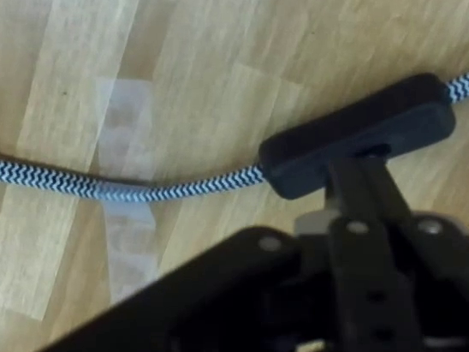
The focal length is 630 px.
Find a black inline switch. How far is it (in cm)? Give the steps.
Pixel: (400, 120)
Endpoints: (263, 173), (448, 99)
Size in the image = sqrt((448 - 263)**2 + (173 - 99)**2) = 199 px
Physical size ~ 5.6 cm
Depth = focal length * physical size / size in the image = 630 * 5.6 / 199 = 17.7 cm
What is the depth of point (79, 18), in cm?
19.0
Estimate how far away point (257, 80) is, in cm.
19.1
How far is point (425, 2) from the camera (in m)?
0.178
